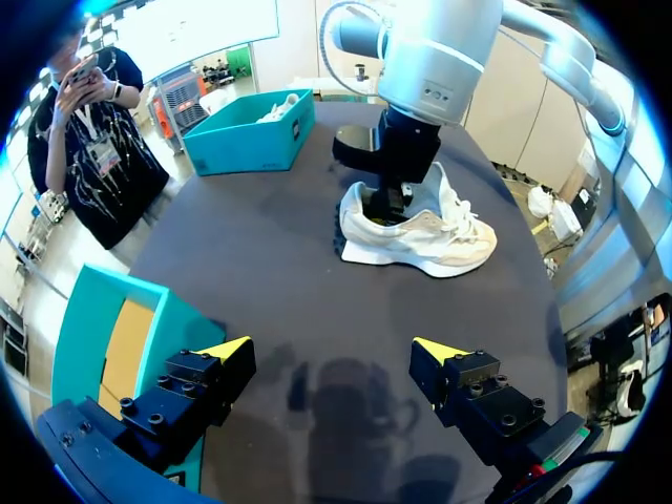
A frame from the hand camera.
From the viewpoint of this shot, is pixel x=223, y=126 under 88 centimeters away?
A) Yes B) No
A
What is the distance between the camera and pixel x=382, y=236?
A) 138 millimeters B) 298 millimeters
B
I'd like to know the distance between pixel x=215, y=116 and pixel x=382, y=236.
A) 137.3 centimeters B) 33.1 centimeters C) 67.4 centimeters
C
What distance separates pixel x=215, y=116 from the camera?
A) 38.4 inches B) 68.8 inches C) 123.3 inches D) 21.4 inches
D
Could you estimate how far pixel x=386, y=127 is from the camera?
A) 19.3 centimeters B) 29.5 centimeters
A
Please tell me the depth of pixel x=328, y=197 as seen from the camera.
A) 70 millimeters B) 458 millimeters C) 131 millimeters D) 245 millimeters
B
